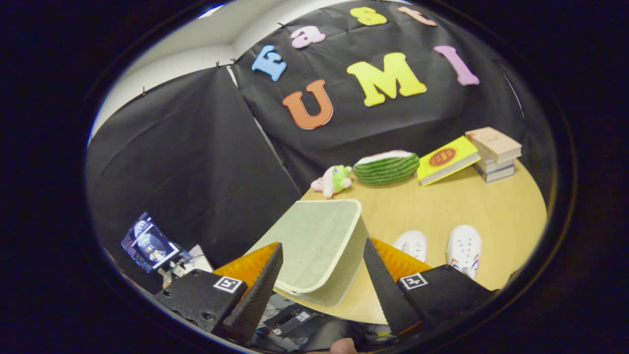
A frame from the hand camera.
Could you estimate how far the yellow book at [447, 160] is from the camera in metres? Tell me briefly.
0.441 metres from the camera.
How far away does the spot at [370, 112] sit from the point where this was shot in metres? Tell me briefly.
Maybe 0.714 metres.
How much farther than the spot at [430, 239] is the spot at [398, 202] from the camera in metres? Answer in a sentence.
The spot at [398, 202] is 0.205 metres farther back.
